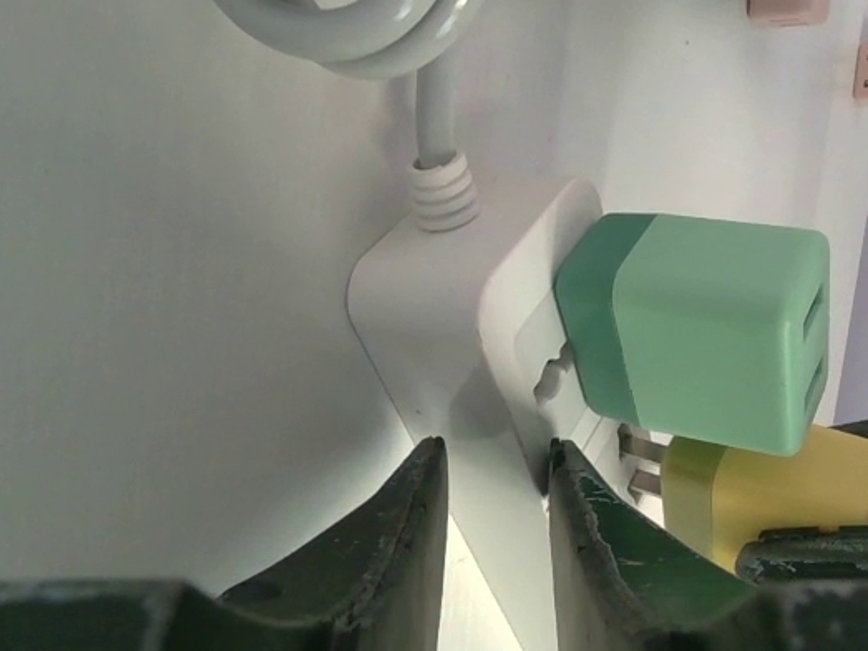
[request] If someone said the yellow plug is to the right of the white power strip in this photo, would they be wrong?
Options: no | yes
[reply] no
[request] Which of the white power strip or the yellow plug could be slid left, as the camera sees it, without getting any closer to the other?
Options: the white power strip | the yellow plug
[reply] the white power strip
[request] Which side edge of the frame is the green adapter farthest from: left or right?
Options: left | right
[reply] left
